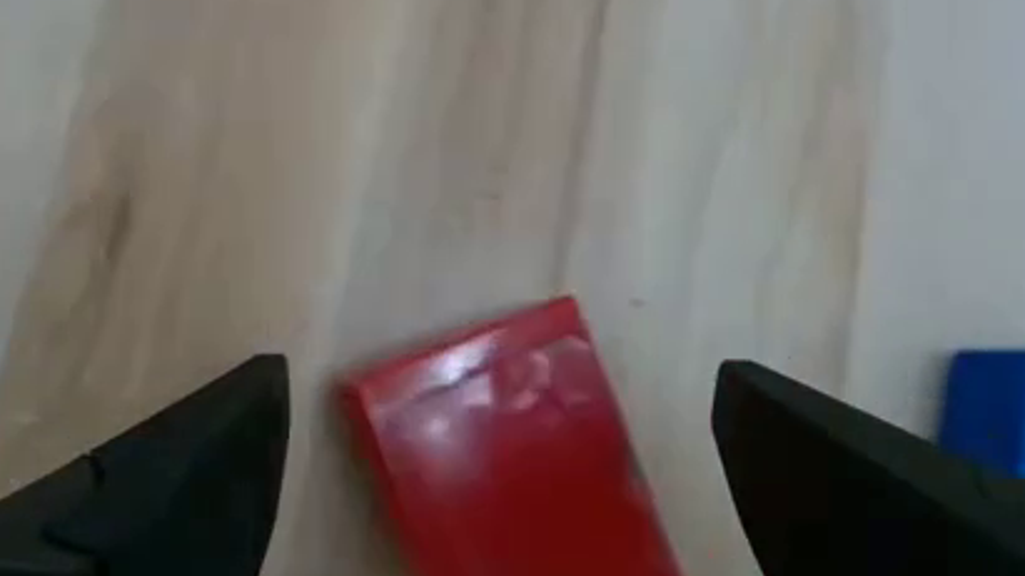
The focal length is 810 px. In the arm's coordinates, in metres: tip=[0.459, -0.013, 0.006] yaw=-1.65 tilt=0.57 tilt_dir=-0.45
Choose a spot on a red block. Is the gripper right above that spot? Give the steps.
Red block: at (522, 487)
Spot straight below the gripper: (501, 391)
Gap right in the image: about 0.002 m
Gap up in the image: about -0.013 m
Image right, in the arm's axes = (cos(yaw), sin(yaw)) = (cos(-1.65), sin(-1.65)) = (-0.079, -0.997)
Image up, in the arm's axes = (-sin(yaw), cos(yaw)) = (0.997, -0.079)
Move = gap right * image right + gap up * image up = 0.002 * (-0.079, -0.997) + (-0.013) * (0.997, -0.079) = (-0.013, -0.001) m
New position = tip + move = (0.459, -0.013) + (-0.013, -0.001) = (0.446, -0.014) m
Distance to move = sqrt((-0.013)^2 + (-0.001)^2) = 0.013 m
Lined up (within 0.02 m)? 0.013 < 0.02, so yes
